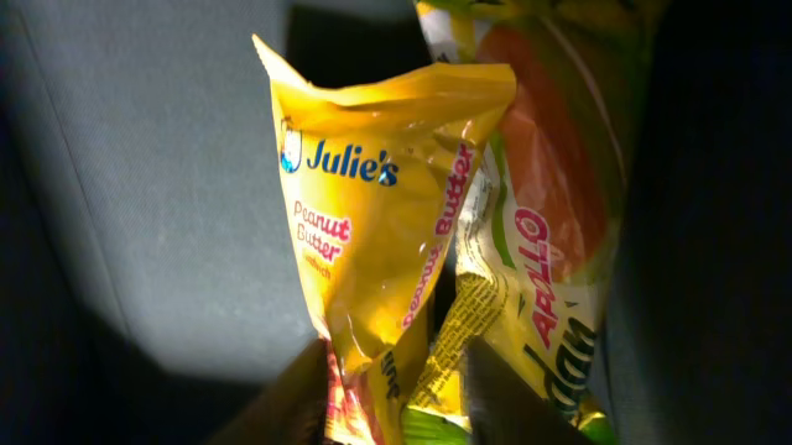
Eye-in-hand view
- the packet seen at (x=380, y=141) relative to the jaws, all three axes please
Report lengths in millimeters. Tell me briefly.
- 2 mm to the left, 52 mm up and 9 mm forward.
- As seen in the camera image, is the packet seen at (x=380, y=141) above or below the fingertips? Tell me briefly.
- The packet seen at (x=380, y=141) appears above the fingertips in the camera image.
